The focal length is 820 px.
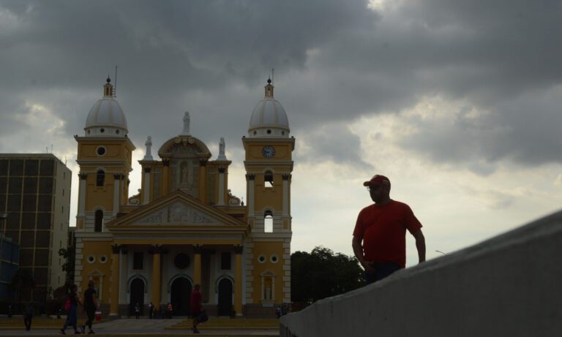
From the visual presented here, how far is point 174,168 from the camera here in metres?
55.5

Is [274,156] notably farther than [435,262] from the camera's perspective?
Yes

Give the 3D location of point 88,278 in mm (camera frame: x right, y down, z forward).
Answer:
(-12474, 7148, 53312)

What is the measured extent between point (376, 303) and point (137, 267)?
50.2 metres

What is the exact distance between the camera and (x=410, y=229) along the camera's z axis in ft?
22.5

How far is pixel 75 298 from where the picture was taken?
802 inches

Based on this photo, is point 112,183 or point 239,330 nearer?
point 239,330

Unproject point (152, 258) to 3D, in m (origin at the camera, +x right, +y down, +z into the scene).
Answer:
(-8.05, 5.65, 51.69)

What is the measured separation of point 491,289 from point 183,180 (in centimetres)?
5421

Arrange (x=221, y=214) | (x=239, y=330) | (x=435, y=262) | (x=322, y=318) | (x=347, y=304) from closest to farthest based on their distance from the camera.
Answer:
(x=435, y=262), (x=347, y=304), (x=322, y=318), (x=239, y=330), (x=221, y=214)

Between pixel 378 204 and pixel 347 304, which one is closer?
pixel 347 304

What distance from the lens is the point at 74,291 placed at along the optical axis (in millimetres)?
20062

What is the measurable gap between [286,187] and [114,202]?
447 inches

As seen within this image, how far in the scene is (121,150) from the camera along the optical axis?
2168 inches

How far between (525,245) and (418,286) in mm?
805

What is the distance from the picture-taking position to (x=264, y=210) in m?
54.0

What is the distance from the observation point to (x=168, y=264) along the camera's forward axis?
5241cm

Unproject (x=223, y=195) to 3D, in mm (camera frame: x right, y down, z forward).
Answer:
(-3781, 1782, 54250)

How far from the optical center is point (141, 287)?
51656 mm

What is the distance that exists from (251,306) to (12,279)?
35.5m

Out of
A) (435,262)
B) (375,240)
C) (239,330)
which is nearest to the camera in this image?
(435,262)

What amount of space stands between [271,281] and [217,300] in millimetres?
3810

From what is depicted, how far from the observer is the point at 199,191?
5491cm
